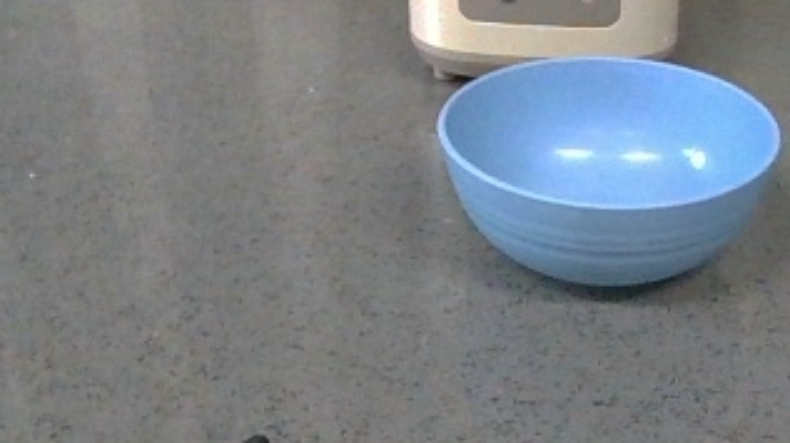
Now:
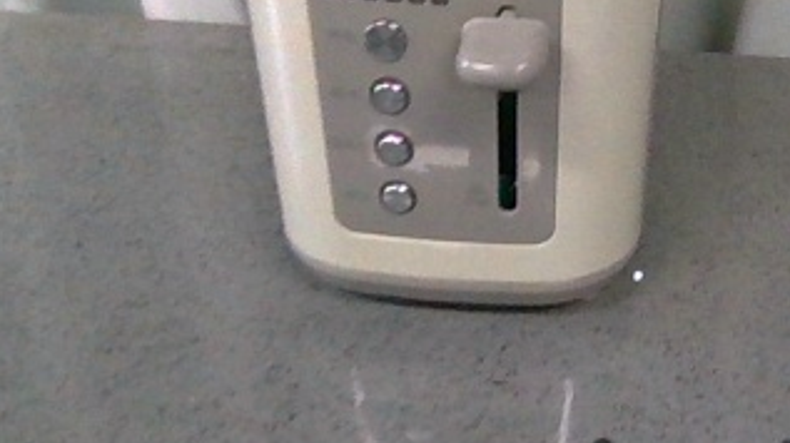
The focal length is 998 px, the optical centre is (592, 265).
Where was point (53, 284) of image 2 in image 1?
[234, 81]
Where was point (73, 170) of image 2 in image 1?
[226, 26]
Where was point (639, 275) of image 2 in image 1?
hidden
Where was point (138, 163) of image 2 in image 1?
[275, 22]
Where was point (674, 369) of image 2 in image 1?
hidden
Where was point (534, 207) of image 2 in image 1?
out of view
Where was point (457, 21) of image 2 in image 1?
out of view
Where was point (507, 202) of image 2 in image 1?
out of view
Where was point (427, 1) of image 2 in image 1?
out of view
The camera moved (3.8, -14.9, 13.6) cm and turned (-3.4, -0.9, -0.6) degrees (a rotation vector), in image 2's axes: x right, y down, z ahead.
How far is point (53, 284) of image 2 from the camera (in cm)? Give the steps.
Same point in image 1: (234, 81)
Lens distortion: small
Without the rotation = (234, 81) rotated by (3.4, 0.9, 0.6) degrees = (249, 17)
Disparity in y = 17 − 284 = -267 px
Pixels from centre = 17 − 265 = -248 px
Depth = (focal length × move down − pixels from centre × move ahead) ÷ disparity = (998 × (-14.9) − (-248) × 13.6) ÷ (-267) = (-14870.2 − (-3372.8)) ÷ (-267) = -11497.4 ÷ (-267) = 43.1 cm
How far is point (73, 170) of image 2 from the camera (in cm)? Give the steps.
Same point in image 1: (226, 26)
Lens distortion: small
Without the rotation = (226, 26) rotated by (3.4, 0.9, 0.6) degrees = (241, -40)
Disparity in y = -40 − 170 = -210 px
Pixels from centre = -40 − 265 = -305 px
Depth = (focal length × move down − pixels from centre × move ahead) ÷ disparity = (998 × (-14.9) − (-305) × 13.6) ÷ (-210) = (-14870.2 − (-4148)) ÷ (-210) = -10722.2 ÷ (-210) = 51.1 cm
